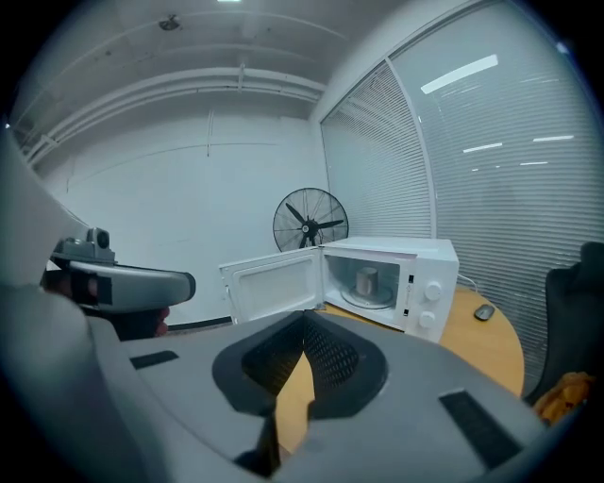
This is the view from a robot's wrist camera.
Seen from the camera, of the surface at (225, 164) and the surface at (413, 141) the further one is the surface at (225, 164).
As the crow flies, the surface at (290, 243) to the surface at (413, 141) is 1.36 m.
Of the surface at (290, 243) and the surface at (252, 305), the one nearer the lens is the surface at (252, 305).
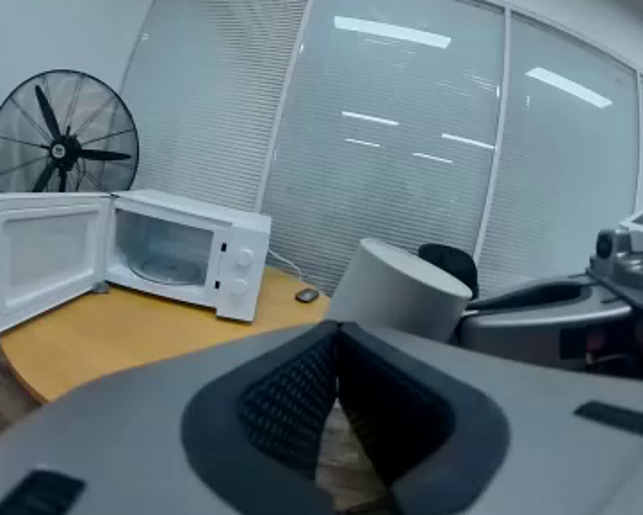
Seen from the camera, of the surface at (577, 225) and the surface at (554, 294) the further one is the surface at (577, 225).
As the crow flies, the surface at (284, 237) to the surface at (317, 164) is 0.39 m.
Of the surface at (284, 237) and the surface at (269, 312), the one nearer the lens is the surface at (269, 312).
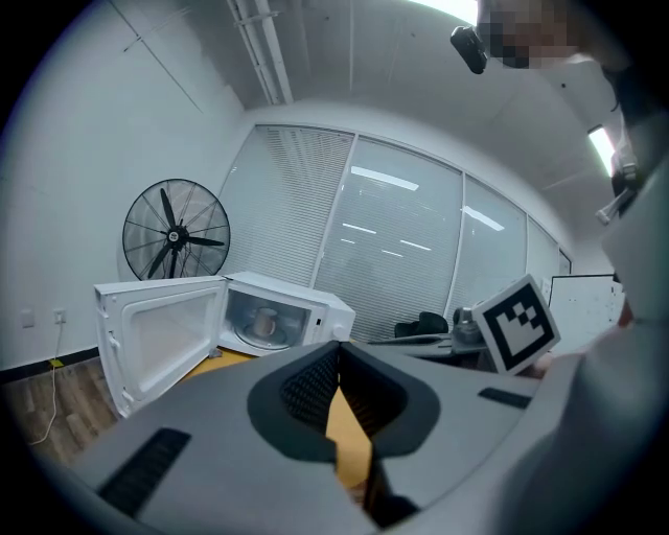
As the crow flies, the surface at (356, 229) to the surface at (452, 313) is 1.05 m.
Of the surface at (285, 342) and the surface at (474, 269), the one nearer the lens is the surface at (285, 342).
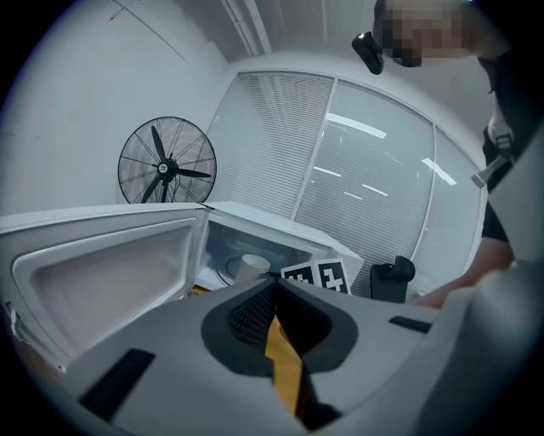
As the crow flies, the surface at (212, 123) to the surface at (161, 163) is 0.75 m.
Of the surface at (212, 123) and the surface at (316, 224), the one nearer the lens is the surface at (316, 224).
